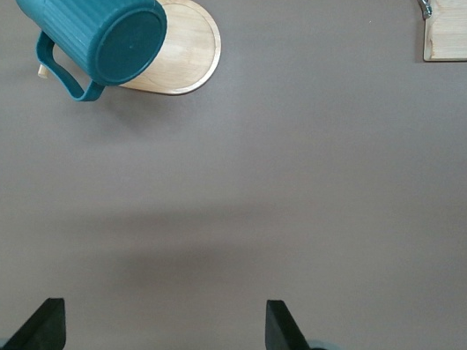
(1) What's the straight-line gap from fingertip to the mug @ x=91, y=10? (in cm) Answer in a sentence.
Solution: It measures 19.5 centimetres.
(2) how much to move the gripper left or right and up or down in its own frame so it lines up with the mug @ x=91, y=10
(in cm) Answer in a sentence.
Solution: Go 5.6 centimetres to the left and 16.9 centimetres up.
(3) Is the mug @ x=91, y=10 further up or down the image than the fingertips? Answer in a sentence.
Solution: In the image, the mug @ x=91, y=10 appears further up.
